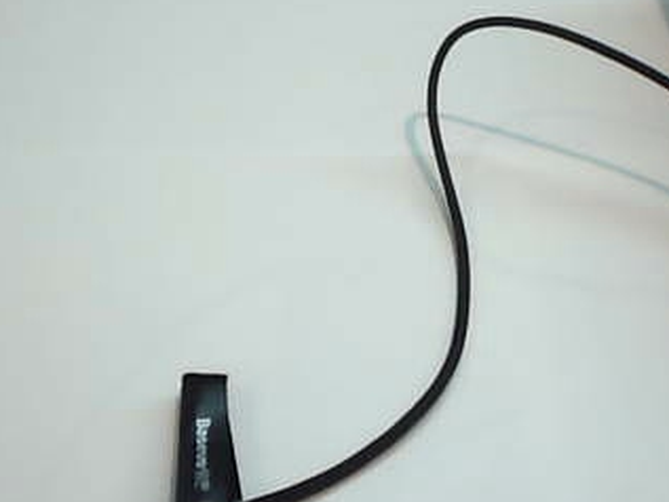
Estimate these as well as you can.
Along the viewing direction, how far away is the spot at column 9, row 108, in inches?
About 14.6 inches.
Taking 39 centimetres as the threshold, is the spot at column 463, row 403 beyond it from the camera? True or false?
False.
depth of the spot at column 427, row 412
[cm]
About 25.8 centimetres.
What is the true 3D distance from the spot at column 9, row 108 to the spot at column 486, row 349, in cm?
About 21.3 centimetres.
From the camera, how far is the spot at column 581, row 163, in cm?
About 33.5 centimetres.
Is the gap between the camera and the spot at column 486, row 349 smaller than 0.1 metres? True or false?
False.
